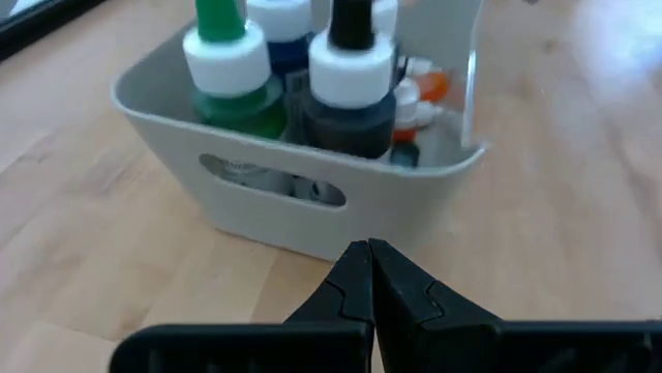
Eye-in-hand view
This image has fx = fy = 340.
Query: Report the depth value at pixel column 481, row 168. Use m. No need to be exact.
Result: 0.21
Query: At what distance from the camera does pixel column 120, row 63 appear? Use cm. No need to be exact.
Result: 30
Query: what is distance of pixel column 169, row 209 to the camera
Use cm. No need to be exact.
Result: 19
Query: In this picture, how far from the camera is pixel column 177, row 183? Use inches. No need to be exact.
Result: 8
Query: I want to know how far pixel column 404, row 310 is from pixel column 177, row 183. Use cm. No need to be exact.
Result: 18
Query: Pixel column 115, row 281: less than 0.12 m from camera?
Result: No.
